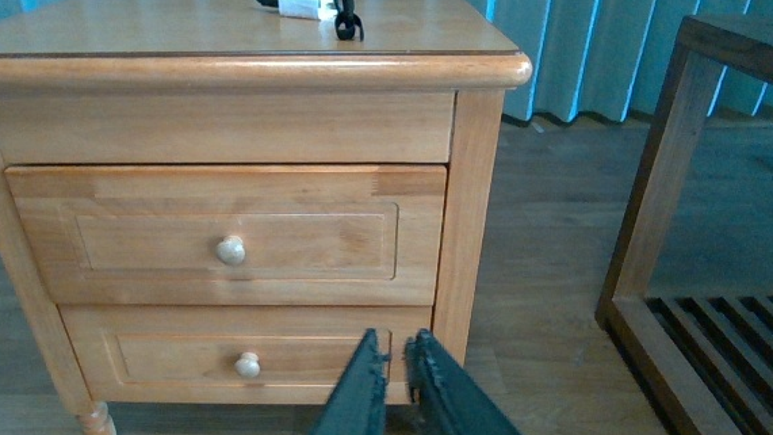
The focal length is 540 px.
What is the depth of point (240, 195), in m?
0.46
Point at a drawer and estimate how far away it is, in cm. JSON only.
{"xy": [121, 235], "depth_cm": 48.3}
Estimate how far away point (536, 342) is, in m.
0.83
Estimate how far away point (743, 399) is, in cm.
66.8
